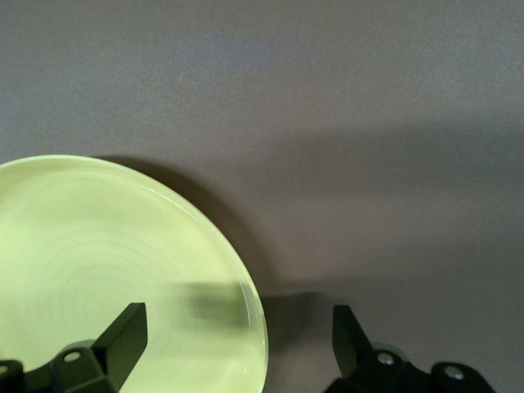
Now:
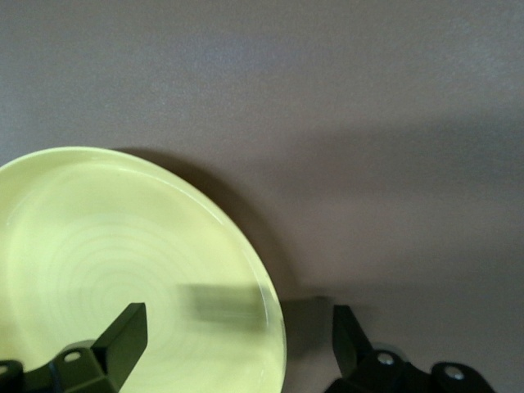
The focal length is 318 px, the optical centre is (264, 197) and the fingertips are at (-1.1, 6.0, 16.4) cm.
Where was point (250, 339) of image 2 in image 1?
[233, 336]
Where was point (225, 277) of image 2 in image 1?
[207, 278]
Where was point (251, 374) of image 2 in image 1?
[235, 371]
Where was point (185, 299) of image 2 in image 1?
[168, 300]
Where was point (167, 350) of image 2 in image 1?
[153, 350]
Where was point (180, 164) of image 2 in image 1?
[164, 172]
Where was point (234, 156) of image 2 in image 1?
[218, 164]
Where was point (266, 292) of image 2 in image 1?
[247, 290]
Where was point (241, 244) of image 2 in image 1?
[221, 245]
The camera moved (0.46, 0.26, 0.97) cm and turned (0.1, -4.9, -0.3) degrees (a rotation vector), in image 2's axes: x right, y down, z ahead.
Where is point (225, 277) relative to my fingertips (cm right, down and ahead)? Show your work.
In image 1: (207, 278)
Lens distortion: small
Corrected for the turn = (207, 278) rotated by (-0.1, 4.9, 0.3) degrees = (234, 277)
Shift in x = 234 − 225 = 9 px, too small to triangulate
Depth ≈ 15.5 cm
Right of the camera = (x − centre x) × depth ÷ focal length = (225 − 264) × 15.5 ÷ 318 = -1.9 cm
Down from the camera = (y − centre y) × depth ÷ focal length = (277 − 197) × 15.5 ÷ 318 = 3.9 cm
Offset = (right, down, depth) − fingertips = (-1.9, 3.9, 15.5) − (-1.1, 6.0, 16.4) = (-0.8, -2.1, -0.9) cm
Between the fingers? no
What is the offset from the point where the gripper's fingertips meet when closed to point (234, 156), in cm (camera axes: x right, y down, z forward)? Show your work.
In image 1: (218, 164)
Lens distortion: small
Corrected for the turn = (218, 164) rotated by (-0.1, 4.9, 0.3) degrees = (246, 165)
Shift in x = 246 − 234 = 12 px
Pixels from centre = 246 − 264 = -18 px
Depth = (focal length × move right − pixels from centre × move ahead) ÷ shift = (318 × 0.46 − (-18) × 0.97) ÷ 12 = (146.28 − (-17.46)) ÷ 12 = 163.74 ÷ 12 = 13.6 cm
Right of the camera = (x − centre x) × depth ÷ focal length = (234 − 264) × 13.6 ÷ 318 = -1.3 cm
Down from the camera = (y − centre y) × depth ÷ focal length = (156 − 197) × 13.6 ÷ 318 = -1.8 cm
Offset = (right, down, depth) − fingertips = (-1.3, -1.8, 13.6) − (-1.1, 6.0, 16.4) = (-0.2, -7.8, -2.8) cm
Between the fingers? no
